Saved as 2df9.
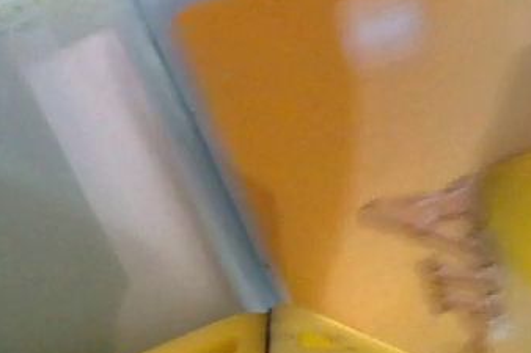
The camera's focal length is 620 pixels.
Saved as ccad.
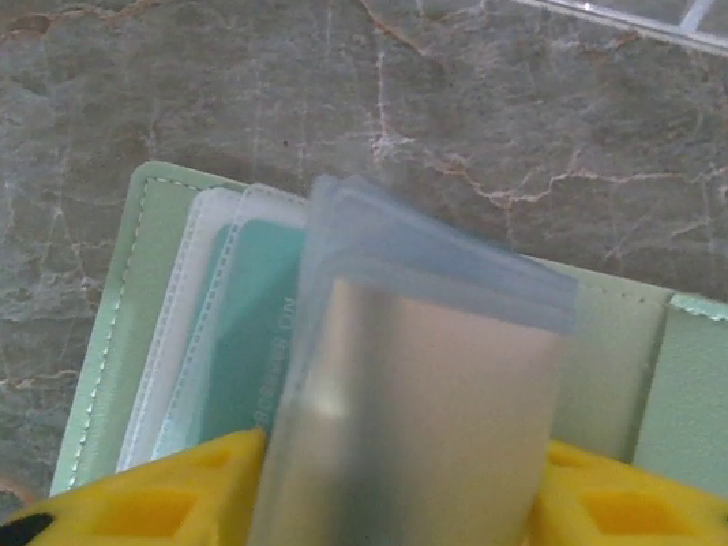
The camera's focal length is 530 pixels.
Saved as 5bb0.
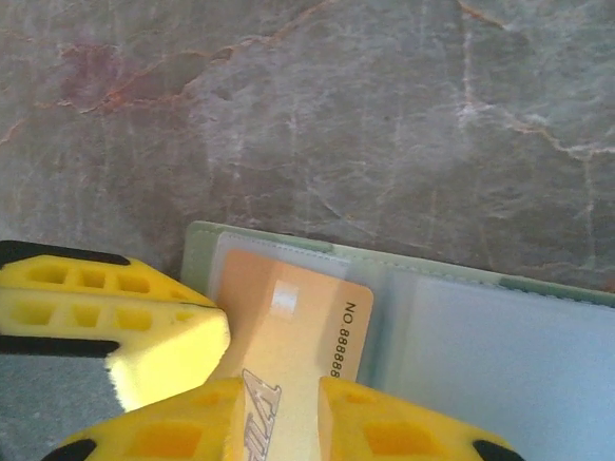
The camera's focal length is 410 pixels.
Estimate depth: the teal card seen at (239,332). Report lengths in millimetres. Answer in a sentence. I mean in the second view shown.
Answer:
I'd say 107mm.
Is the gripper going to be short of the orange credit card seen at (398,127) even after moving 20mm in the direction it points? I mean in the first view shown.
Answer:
No.
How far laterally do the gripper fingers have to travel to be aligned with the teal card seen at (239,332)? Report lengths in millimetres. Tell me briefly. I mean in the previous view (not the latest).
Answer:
Close to 30mm left.
